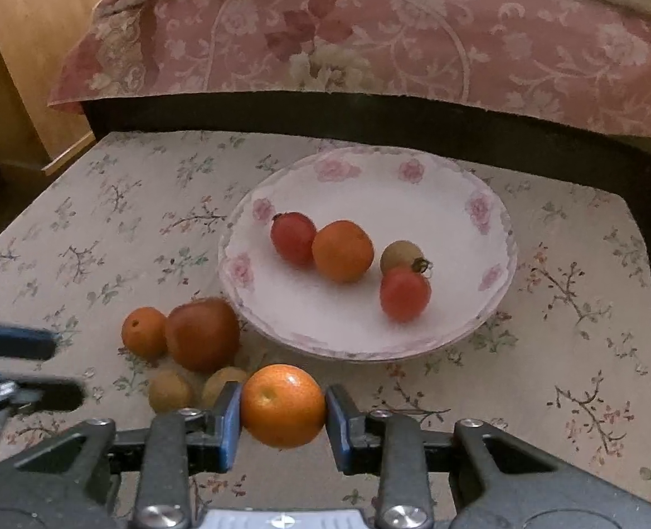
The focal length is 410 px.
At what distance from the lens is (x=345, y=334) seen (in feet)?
0.758

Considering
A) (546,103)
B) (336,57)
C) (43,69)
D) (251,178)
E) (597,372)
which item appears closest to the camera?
(597,372)

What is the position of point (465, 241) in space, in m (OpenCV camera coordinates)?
(0.092, -0.016, 0.263)

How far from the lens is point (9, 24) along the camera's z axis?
0.540 m

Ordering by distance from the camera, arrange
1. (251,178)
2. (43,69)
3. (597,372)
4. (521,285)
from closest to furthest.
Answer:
(597,372) → (521,285) → (251,178) → (43,69)

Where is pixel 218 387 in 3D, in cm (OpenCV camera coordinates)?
(-5.4, 6.3, 20.0)

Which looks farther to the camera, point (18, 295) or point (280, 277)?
point (18, 295)

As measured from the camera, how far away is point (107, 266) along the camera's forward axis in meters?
0.304

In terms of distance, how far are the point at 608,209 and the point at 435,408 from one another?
226 mm

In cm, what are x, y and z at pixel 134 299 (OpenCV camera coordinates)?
(-13.7, 2.4, 27.7)

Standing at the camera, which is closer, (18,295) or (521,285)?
(521,285)

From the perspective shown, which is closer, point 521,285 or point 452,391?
point 452,391

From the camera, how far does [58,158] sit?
763 mm

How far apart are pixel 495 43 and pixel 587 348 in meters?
0.226

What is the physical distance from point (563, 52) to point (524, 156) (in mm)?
96

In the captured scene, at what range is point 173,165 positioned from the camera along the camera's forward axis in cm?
39.3

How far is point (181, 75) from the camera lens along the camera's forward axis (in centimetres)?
39.2

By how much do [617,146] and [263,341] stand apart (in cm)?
31.0

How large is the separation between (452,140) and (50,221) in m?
0.393

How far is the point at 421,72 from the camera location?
0.997 ft

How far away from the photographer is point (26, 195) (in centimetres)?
90.0

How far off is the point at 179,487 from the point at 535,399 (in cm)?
19.8

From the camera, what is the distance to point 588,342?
21.3 cm
